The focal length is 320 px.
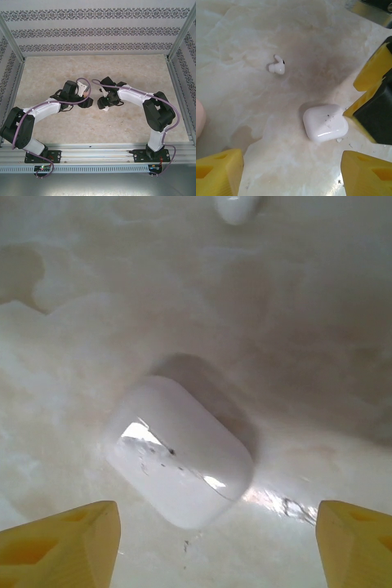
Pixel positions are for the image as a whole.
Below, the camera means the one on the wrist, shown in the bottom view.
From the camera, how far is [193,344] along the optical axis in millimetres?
128

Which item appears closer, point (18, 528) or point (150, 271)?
point (18, 528)

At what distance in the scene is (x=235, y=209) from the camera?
0.10m

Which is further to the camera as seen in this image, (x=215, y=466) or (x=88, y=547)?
(x=215, y=466)

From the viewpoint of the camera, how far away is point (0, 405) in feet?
0.54

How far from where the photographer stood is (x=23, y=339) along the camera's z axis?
0.15m

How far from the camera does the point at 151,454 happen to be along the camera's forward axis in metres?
0.12

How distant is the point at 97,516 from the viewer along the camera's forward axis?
0.08 m

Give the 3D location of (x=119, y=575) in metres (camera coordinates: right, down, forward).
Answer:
(-0.039, 0.093, 0.164)

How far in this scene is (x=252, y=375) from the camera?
124mm

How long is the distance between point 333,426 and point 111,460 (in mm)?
87

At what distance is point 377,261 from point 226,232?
0.175 feet

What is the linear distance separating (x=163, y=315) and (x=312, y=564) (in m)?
0.12

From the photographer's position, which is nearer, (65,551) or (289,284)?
(65,551)

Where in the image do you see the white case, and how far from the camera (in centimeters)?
(179, 453), 11.6 centimeters

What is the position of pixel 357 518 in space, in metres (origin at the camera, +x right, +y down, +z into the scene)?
(0.040, 0.031, 0.076)

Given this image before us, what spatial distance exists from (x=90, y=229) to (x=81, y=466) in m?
0.10

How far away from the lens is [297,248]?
0.362 feet
